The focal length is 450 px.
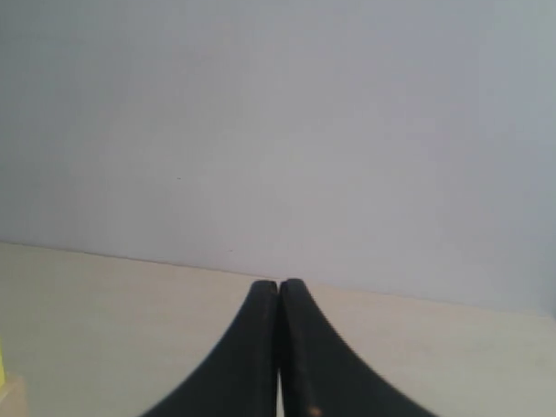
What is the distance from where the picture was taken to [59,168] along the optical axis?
0.767 m

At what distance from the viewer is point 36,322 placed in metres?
0.642

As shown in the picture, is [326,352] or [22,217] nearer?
[326,352]

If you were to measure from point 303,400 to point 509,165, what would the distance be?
0.706 meters

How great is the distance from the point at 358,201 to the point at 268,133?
0.601ft

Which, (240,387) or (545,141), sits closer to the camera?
(240,387)

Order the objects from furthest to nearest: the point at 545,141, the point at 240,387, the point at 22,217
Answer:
1. the point at 22,217
2. the point at 545,141
3. the point at 240,387

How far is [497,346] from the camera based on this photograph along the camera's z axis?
0.695 meters

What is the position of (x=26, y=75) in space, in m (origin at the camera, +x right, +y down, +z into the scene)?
(-0.396, -0.210, 0.703)

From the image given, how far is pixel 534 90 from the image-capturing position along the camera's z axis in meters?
0.630

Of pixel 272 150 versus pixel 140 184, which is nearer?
pixel 272 150

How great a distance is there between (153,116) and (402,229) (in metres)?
0.442

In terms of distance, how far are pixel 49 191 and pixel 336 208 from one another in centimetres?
49.6

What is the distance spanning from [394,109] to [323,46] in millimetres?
139

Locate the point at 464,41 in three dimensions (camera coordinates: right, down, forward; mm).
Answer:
(253, -227, 612)

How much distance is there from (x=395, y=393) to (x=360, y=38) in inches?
24.51

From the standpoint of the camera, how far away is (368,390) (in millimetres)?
70

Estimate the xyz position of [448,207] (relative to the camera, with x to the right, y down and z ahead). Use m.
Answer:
(0.269, -0.003, 0.720)

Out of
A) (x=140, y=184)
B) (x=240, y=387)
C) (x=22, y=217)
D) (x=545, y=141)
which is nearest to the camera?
(x=240, y=387)

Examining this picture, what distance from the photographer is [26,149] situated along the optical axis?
75.8cm

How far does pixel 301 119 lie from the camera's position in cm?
68.5

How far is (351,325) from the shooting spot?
0.704 metres

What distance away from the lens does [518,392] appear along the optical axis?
613 millimetres
